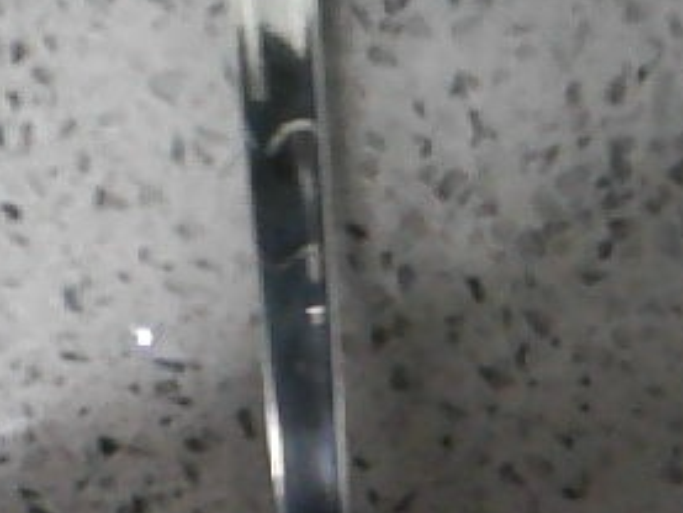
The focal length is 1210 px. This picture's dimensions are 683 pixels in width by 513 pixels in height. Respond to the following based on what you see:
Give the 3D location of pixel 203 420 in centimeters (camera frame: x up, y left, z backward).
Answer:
(-1.6, 1.4, -11.9)

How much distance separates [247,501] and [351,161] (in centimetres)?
3.5

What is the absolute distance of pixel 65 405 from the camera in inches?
4.68

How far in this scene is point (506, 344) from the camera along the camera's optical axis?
122mm

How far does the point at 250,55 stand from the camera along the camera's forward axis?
115mm

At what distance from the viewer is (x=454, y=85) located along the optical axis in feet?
0.390

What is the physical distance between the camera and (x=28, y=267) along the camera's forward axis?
11.7 cm

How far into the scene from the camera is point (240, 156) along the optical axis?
0.117 metres

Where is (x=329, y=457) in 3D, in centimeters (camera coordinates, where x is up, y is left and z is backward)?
(-2.0, 0.1, -11.9)

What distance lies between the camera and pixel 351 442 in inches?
4.77

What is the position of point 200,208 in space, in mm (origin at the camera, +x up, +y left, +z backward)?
(5, 14, -118)

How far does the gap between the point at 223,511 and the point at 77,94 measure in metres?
0.043

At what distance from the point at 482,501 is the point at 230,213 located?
0.039m

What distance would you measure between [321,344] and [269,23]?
31mm

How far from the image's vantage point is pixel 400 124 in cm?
11.9

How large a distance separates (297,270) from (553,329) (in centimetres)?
2.7

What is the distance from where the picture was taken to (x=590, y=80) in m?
0.120
